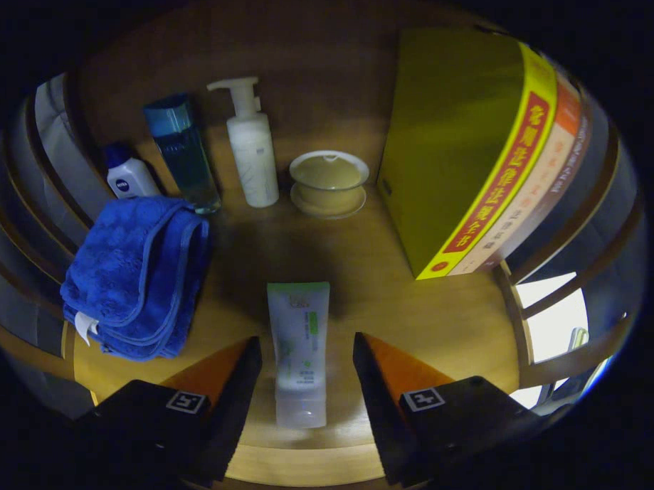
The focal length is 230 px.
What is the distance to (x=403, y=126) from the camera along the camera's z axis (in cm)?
19.7

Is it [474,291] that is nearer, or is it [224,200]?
[474,291]

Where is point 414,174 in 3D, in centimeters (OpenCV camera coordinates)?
(8.4, -7.6, 20.1)

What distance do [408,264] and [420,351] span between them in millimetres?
105

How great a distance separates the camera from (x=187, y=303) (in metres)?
0.180

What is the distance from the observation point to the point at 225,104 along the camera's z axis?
0.607ft

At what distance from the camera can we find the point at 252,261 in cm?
23.5

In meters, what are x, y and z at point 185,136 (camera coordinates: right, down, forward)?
(-0.134, -0.124, 0.171)

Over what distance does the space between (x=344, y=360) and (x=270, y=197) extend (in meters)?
0.225

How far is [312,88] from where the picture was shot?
0.615ft

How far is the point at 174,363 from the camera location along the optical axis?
155 millimetres

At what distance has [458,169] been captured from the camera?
0.136 meters

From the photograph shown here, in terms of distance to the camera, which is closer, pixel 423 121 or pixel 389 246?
pixel 423 121

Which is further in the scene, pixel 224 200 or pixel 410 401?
pixel 224 200

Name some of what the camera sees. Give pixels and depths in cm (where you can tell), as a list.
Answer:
- tall blue bottle (181, 152): 18.3 cm
- lidded cup (329, 180): 22.3 cm
- folded blue towel (136, 277): 13.5 cm
- small dark-capped bottle (128, 173): 18.8 cm
- white pump bottle (250, 152): 21.2 cm
- tube (298, 350)

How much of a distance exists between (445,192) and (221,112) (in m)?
0.236

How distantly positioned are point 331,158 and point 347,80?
0.107 meters

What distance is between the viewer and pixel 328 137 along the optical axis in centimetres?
24.7
